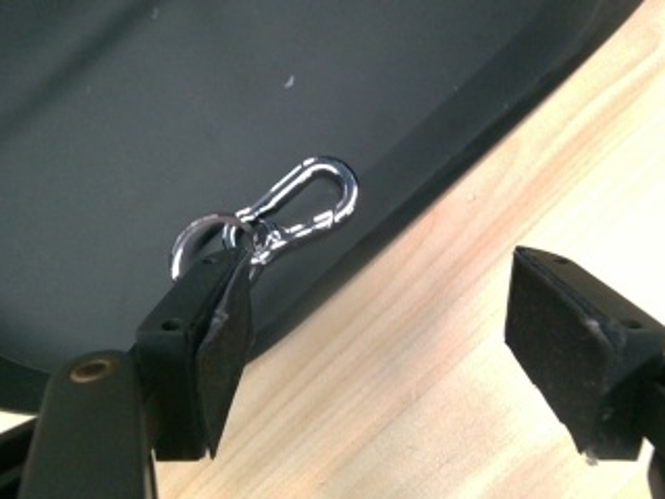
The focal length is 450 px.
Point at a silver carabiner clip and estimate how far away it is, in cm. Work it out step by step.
Location: (283, 238)
Endpoints: (261, 227), (353, 174)
Span in the image = √((353 - 261)² + (227 - 174)²) = 106 px
Physical span ≈ 3.6 cm
Distance = focal length × physical span / span in the image = 450 × 3.6 / 106 = 15.3 cm
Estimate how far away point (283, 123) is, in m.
0.153
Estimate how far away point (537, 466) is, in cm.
17.0
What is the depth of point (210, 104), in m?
0.149
